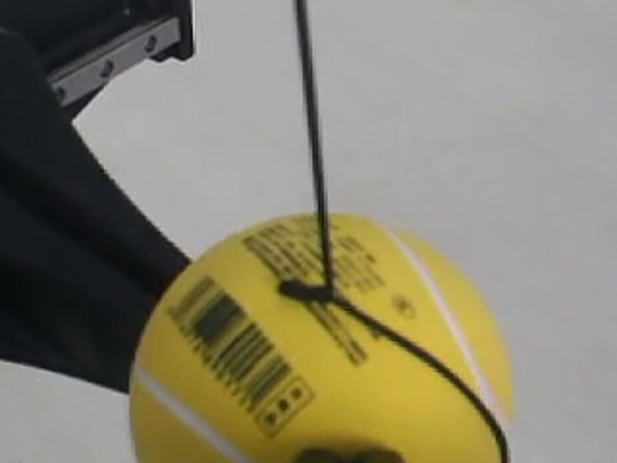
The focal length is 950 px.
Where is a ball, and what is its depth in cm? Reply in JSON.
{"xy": [251, 379], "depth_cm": 11.8}
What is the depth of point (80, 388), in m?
0.427
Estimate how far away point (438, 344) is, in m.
0.123
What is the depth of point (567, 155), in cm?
54.7
